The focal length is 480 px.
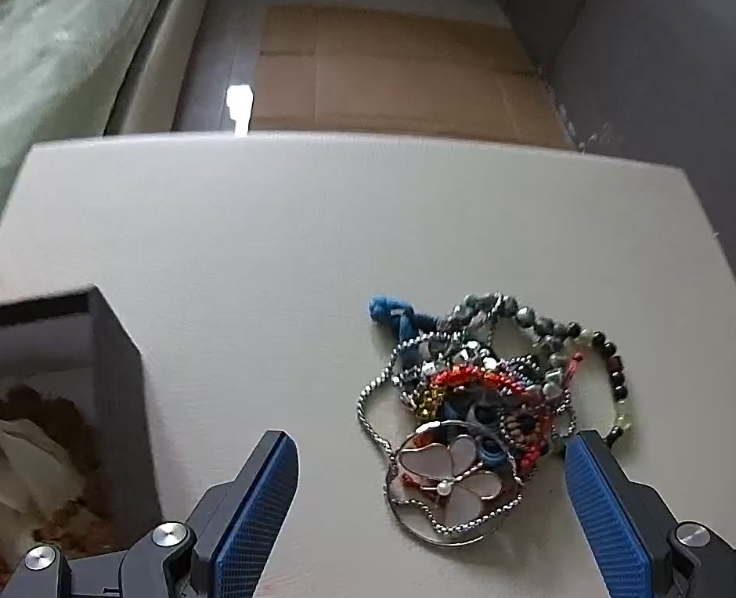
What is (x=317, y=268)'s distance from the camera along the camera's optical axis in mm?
213

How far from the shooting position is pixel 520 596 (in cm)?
15.6

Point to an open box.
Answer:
(18,464)

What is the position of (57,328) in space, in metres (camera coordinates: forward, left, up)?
(0.138, 0.105, -0.009)

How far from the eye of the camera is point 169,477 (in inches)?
6.40

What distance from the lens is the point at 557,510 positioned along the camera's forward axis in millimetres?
174

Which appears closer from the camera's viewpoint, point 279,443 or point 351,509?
point 279,443

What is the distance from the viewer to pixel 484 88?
3.261 ft

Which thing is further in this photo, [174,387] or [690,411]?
[690,411]

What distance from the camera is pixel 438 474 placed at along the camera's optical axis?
0.563 ft

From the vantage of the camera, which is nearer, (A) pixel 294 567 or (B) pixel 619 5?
(A) pixel 294 567

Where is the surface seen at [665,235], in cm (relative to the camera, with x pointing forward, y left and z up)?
(25.4, -18.1, 4.1)

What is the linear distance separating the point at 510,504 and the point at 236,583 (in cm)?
12.1

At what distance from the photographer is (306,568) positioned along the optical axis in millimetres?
154

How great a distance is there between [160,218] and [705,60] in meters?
0.78

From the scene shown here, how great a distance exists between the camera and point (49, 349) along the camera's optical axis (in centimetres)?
14.4

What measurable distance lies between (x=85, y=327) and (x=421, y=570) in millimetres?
147

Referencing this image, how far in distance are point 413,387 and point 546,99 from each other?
1.04m
